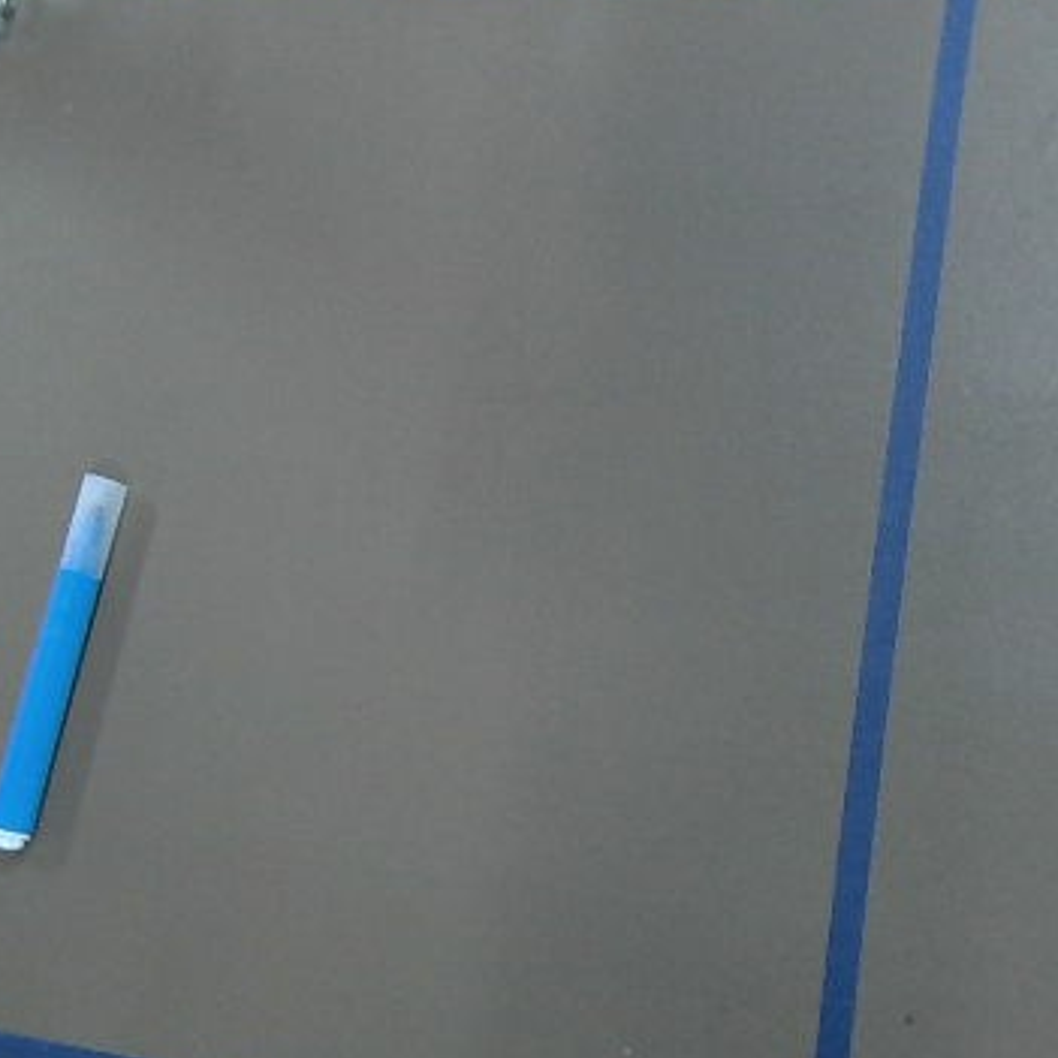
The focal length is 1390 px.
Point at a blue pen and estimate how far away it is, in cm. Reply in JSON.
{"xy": [100, 504], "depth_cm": 51.8}
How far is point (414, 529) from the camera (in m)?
0.492
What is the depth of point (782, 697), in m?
0.447
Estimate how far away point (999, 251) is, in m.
0.465
